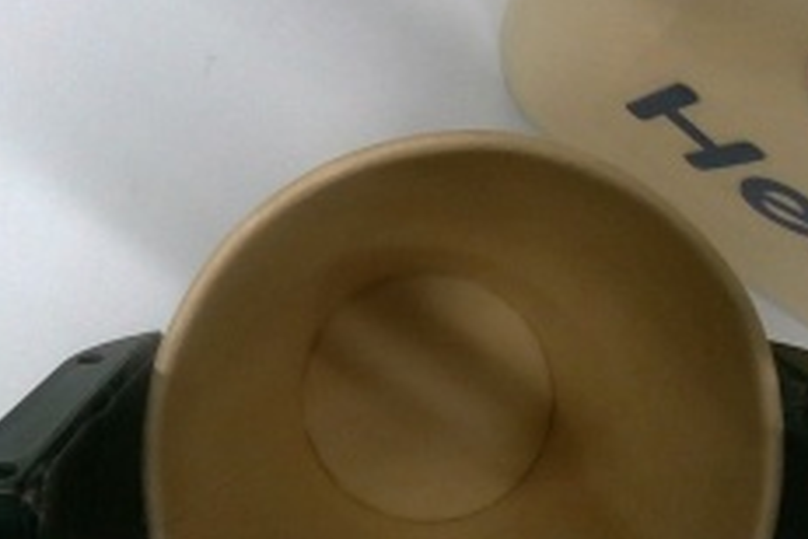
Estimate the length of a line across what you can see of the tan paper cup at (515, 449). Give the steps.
Actual size ≈ 6.6 cm
Endpoints: (152, 449), (778, 449)
Size in pixels = 778 - 152 = 626 px
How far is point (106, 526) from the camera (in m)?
0.079
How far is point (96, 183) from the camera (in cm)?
17.2
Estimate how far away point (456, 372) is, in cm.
16.3
